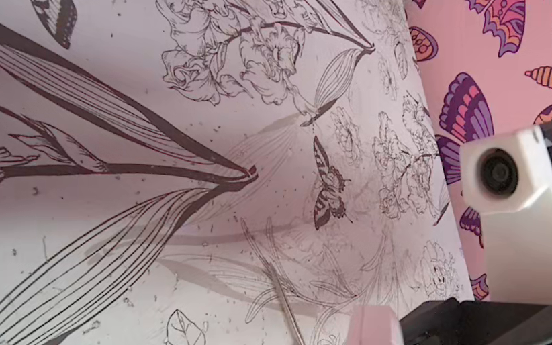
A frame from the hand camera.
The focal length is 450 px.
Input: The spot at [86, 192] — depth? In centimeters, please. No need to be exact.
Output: 27 cm.
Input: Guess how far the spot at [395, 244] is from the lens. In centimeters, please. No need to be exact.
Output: 53 cm.
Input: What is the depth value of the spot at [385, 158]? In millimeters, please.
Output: 566 mm.
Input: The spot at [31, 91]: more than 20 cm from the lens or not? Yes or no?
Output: Yes.
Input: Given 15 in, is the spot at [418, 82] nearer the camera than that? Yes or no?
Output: No.
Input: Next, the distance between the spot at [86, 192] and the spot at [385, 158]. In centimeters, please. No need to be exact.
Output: 38 cm.
